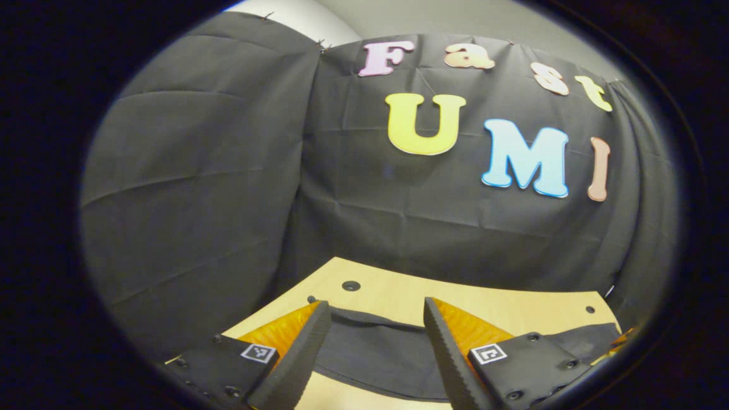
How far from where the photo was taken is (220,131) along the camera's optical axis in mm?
655

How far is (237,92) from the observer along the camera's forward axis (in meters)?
0.64

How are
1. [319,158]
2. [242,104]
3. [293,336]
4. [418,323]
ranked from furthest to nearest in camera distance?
[319,158]
[242,104]
[418,323]
[293,336]

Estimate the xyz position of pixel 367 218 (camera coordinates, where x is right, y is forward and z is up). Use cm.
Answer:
(1.4, 94.5, -7.1)

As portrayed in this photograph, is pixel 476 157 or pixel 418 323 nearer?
pixel 418 323

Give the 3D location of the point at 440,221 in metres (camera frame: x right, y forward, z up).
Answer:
(0.303, 0.758, -0.072)

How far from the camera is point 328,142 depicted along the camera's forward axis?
1037mm

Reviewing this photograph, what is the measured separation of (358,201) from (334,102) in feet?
2.15

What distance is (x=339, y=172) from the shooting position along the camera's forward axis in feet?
3.31

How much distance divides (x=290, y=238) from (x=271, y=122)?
82.0 cm

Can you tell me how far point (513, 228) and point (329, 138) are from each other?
100.1cm

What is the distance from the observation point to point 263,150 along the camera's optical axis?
2.995 feet

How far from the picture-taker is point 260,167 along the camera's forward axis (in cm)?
92.5

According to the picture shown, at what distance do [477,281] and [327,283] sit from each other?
0.60 metres

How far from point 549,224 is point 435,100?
735 millimetres

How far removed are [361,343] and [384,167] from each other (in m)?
0.76

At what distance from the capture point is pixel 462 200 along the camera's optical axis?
27.91 inches

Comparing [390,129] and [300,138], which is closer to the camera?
[390,129]

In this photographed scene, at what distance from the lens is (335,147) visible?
1.01m

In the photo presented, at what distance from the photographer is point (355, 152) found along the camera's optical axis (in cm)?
94.8

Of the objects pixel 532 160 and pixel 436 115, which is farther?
pixel 436 115

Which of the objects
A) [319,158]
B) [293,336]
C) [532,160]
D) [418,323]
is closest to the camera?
[293,336]

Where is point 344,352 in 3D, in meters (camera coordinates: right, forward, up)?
(-0.051, 0.323, -0.358)
